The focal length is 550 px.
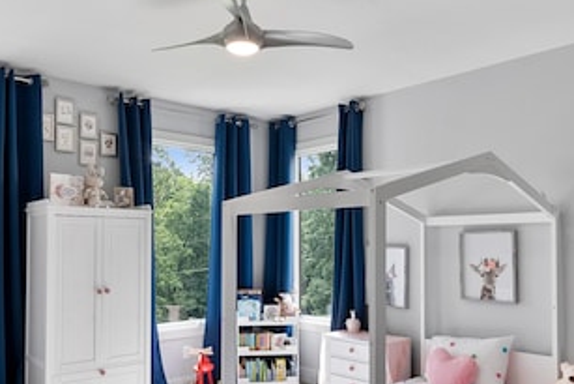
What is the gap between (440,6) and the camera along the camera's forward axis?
3232 millimetres

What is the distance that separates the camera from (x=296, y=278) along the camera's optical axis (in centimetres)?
574

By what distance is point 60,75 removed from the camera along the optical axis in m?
4.52

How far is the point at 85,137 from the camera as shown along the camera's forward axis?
184 inches

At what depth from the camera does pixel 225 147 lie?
5530mm

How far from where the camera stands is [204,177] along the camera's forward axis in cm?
563

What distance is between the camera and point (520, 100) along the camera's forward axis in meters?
4.04

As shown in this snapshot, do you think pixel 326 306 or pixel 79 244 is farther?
pixel 326 306

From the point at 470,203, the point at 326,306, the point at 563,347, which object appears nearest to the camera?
the point at 563,347

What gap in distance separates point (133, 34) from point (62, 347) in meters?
2.21

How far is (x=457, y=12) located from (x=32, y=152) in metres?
3.20

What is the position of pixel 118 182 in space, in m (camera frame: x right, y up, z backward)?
(-1.49, 0.06, -4.84)

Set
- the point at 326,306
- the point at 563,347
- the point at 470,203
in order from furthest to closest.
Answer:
the point at 326,306 → the point at 470,203 → the point at 563,347

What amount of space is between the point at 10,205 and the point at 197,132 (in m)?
1.95

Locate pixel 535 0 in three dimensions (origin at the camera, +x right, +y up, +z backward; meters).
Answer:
(1.36, 1.03, -3.15)

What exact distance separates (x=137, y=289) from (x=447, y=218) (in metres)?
2.50

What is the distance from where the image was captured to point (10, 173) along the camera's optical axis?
4145 mm

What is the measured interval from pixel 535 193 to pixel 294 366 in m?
2.83

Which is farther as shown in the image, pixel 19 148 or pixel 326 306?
pixel 326 306

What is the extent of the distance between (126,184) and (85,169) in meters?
0.35

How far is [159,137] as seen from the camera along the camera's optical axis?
206 inches

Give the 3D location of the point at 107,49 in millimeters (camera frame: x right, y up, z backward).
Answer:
(-1246, 961, -3925)
